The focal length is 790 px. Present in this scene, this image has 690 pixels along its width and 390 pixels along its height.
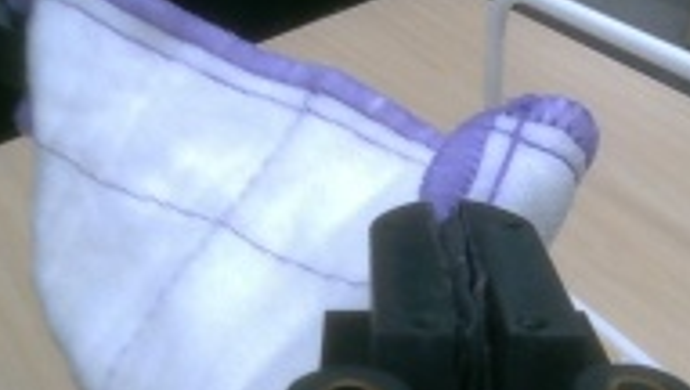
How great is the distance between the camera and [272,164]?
17.1 centimetres

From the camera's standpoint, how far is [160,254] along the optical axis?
0.558 feet

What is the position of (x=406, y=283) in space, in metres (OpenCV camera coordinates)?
(0.007, 0.010, 0.087)

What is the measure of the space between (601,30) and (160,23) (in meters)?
0.146

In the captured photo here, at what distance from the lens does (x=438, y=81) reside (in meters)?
0.593

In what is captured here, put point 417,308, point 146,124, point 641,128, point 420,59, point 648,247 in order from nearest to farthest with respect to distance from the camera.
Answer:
1. point 417,308
2. point 146,124
3. point 648,247
4. point 641,128
5. point 420,59

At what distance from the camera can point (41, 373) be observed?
404 millimetres

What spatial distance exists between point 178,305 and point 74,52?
7.1 cm

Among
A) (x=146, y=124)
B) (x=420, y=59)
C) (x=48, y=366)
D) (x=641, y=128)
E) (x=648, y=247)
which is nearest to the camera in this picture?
(x=146, y=124)

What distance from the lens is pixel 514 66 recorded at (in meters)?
0.606

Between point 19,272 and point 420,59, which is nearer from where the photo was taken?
point 19,272

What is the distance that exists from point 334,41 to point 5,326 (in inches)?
13.46

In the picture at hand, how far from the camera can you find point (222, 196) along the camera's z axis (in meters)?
0.171

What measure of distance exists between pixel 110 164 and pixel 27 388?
0.263 m

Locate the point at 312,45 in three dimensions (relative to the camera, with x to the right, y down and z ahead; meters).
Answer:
(-0.026, -0.121, 0.641)

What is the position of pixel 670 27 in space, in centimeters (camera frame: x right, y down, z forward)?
(77.7, -40.1, 185.5)

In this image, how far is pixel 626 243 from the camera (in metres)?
0.452

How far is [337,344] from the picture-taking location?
88 mm

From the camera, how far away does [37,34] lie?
7.81 inches

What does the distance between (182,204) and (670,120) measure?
17.94 inches

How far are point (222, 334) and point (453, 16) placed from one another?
556 millimetres

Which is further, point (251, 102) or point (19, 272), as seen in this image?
point (19, 272)
